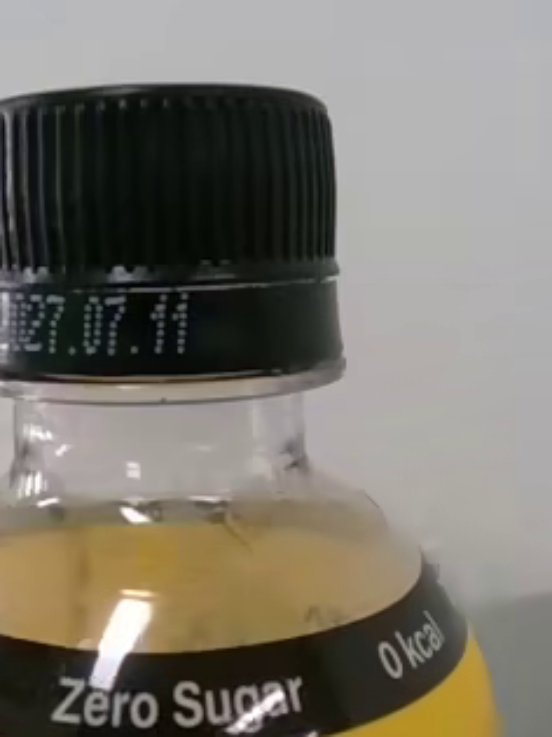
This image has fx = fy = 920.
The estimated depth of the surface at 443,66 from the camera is 0.39 meters.
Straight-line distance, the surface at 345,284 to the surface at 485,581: 0.15 meters.
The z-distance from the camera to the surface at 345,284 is 0.42 meters.
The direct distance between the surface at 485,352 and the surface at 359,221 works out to 0.08 meters.
